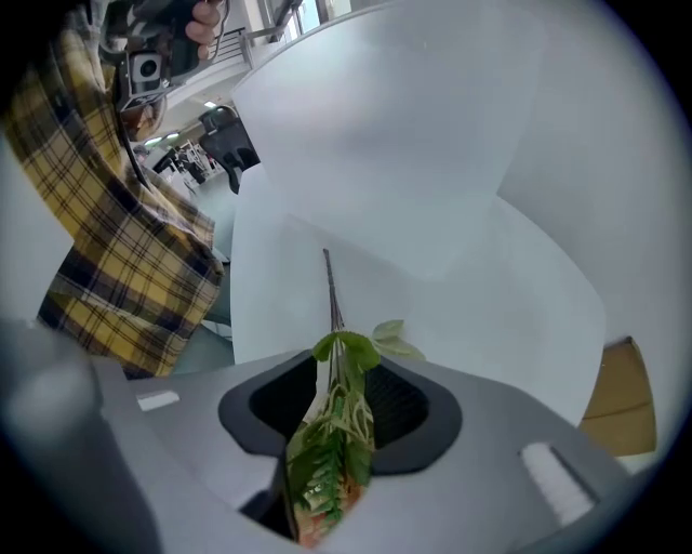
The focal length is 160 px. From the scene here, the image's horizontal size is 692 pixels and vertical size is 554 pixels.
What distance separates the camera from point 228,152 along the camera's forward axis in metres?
1.00

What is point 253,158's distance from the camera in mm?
1098

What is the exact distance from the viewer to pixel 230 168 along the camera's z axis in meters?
1.10

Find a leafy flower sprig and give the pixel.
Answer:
(337, 454)
